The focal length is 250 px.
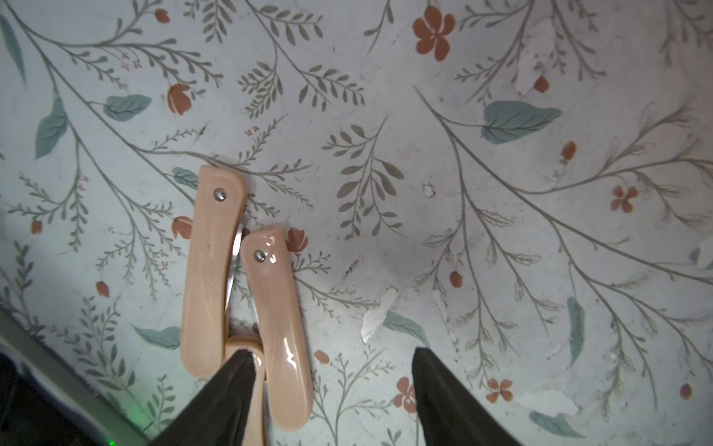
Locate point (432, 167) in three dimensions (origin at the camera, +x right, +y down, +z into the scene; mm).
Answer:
(43, -24, 115)

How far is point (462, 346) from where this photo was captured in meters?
0.127

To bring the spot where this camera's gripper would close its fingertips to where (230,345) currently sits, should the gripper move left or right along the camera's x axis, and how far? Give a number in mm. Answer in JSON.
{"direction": "left", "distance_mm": 57}

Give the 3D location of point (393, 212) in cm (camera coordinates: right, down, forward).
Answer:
(2.6, -0.4, 12.0)

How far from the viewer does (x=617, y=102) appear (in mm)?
107

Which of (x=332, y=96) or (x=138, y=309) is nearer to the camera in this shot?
(x=332, y=96)

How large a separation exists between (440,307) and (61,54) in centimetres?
21.6

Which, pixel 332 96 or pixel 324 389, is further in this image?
pixel 324 389

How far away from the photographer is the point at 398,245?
0.122 meters

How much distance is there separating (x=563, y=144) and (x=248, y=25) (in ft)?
0.486

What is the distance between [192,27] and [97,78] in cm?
5.3

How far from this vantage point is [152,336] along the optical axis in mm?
139

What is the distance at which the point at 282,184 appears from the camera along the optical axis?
0.121 metres

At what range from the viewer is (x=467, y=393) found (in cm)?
7.0

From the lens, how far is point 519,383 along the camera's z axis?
5.03 inches

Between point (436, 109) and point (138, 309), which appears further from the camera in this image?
point (138, 309)

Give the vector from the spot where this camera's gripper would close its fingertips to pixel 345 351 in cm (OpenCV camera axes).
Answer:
(0.3, 1.4, 3.6)

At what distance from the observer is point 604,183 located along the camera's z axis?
0.112 metres

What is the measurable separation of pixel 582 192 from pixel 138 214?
0.702ft

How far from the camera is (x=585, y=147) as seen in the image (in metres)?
0.110

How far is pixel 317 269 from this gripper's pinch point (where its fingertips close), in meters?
0.043

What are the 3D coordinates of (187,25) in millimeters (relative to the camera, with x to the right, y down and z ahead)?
(-68, -83, 113)

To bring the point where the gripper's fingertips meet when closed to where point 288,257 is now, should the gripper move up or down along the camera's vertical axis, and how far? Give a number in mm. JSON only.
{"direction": "up", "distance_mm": 34}

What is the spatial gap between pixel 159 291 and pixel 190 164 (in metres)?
0.067

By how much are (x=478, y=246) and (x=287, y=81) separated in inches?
4.53
